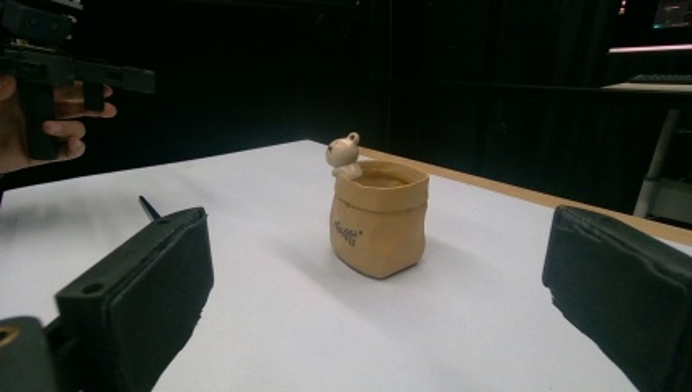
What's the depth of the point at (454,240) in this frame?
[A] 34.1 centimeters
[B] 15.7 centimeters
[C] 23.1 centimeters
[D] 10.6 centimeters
A

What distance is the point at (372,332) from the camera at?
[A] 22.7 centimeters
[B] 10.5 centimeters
A

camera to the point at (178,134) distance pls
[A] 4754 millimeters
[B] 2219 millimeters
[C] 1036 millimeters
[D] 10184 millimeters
C

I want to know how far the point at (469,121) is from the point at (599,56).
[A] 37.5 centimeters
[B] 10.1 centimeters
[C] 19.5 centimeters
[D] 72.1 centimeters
D

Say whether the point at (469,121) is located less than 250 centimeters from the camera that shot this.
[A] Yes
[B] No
A

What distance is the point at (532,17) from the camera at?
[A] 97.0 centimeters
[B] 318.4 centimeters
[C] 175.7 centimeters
C

